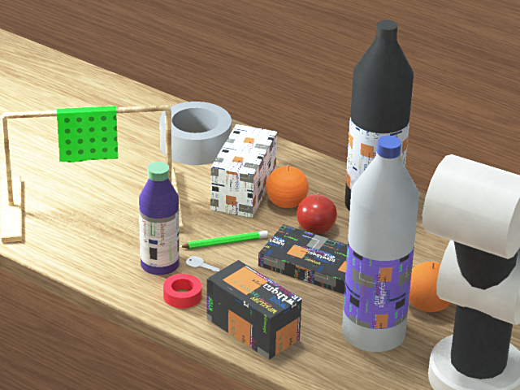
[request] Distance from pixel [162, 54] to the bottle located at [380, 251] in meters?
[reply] Approx. 2.30 meters.
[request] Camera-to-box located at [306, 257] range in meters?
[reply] Approx. 2.26 meters.
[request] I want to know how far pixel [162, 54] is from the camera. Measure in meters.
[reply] Approx. 4.25 meters.
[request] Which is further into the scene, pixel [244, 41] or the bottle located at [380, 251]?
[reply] Pixel [244, 41].
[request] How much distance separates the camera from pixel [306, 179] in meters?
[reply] Approx. 2.39 meters.
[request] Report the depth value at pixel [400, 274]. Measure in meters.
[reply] Approx. 2.07 meters.
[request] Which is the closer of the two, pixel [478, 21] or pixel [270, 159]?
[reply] Pixel [270, 159].
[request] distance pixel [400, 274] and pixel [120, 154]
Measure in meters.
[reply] Approx. 0.63 meters.
